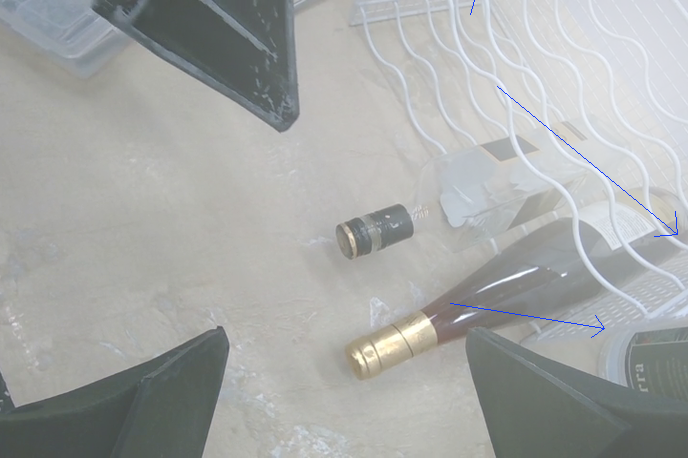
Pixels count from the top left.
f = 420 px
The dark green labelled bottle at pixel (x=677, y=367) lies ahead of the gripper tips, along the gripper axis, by 2.9 inches.
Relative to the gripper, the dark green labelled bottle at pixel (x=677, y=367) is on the right.
